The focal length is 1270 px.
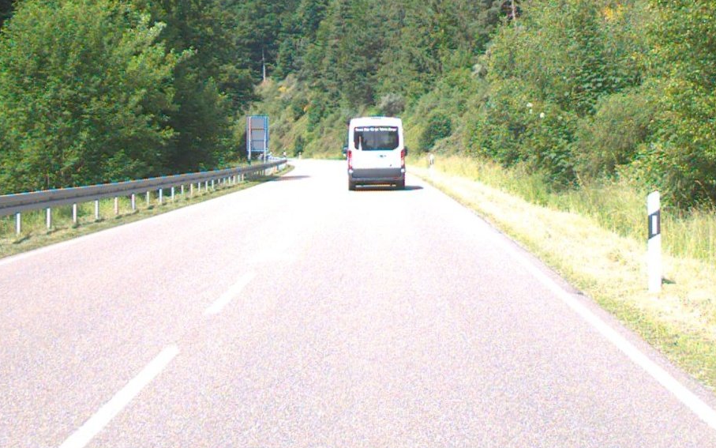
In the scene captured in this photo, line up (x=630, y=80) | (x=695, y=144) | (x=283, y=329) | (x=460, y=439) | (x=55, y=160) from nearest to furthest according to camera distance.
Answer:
(x=460, y=439)
(x=283, y=329)
(x=695, y=144)
(x=630, y=80)
(x=55, y=160)

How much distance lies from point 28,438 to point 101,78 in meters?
36.7

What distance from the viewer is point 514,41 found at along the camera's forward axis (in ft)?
125

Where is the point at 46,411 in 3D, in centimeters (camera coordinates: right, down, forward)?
(-181, 103, 761)

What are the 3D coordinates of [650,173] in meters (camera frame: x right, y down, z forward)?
(6.44, -1.05, 27.86)

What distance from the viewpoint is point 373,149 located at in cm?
4369

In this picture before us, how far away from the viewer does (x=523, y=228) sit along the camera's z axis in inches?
894

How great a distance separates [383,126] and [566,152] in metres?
10.2

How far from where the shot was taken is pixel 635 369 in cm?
892

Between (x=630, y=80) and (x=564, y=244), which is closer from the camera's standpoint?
(x=564, y=244)

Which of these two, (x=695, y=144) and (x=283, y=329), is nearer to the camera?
(x=283, y=329)

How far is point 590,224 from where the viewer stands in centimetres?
2445

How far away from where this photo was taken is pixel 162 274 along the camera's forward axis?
51.7ft

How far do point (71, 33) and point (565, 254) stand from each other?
1003 inches

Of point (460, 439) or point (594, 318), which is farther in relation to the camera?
point (594, 318)

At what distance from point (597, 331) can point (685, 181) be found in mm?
11878

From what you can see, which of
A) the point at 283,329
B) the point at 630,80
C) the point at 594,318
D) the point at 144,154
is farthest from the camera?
the point at 144,154

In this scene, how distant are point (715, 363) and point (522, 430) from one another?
2768 mm

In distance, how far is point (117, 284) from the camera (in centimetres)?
1456

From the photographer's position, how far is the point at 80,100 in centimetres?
4054

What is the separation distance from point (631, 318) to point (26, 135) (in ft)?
103

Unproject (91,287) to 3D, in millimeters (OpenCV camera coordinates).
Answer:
(-2944, 661, 14345)

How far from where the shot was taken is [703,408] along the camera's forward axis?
759 centimetres
